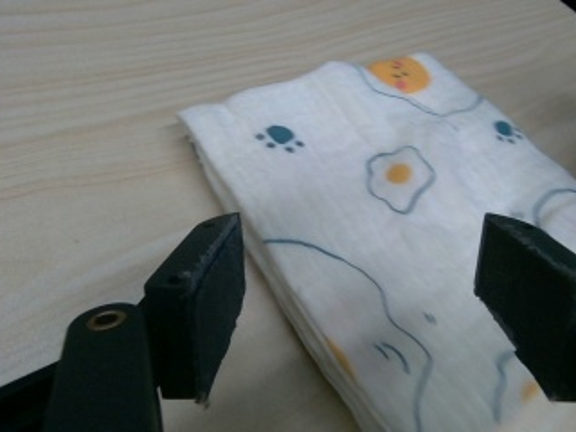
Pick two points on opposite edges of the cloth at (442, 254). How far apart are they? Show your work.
True size: about 15.3 cm
Opposite edges: (319, 69), (535, 393)
Size in pixels = sqrt((535 - 319)^2 + (393 - 69)^2) = 389 px
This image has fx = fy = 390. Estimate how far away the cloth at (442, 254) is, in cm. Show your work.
Distance = focal length * true size / size in pixels = 390 * 15.3 / 389 = 15.3 cm
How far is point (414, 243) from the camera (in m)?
0.14
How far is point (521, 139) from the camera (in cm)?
19.7
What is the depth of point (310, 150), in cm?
15.7
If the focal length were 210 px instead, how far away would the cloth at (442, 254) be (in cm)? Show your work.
Distance = focal length * true size / size in pixels = 210 * 15.3 / 389 = 8.3 cm
